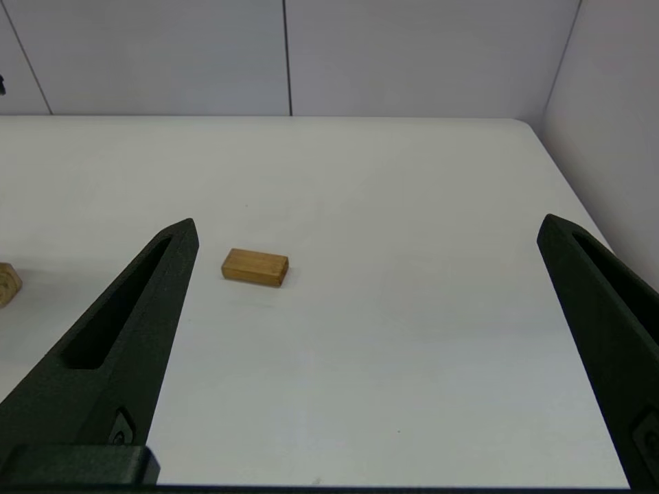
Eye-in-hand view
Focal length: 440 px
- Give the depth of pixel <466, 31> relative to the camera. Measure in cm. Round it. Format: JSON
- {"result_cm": 60}
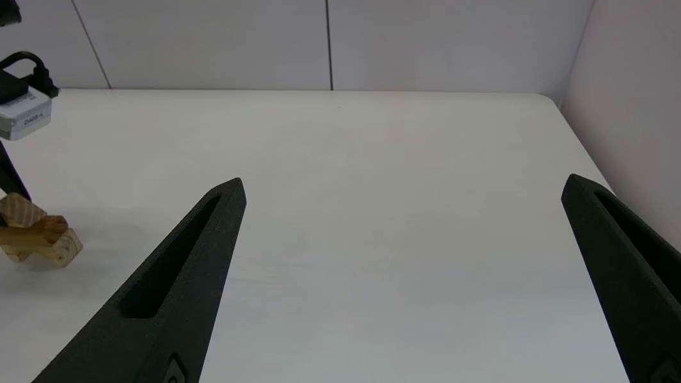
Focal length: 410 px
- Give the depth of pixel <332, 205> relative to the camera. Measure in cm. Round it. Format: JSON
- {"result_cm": 46}
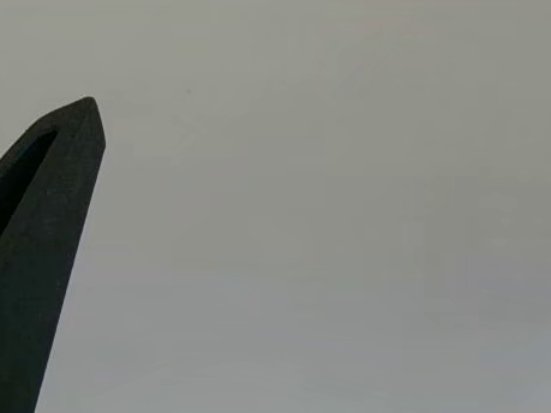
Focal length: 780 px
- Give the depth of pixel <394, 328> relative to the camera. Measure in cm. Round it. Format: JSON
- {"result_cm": 36}
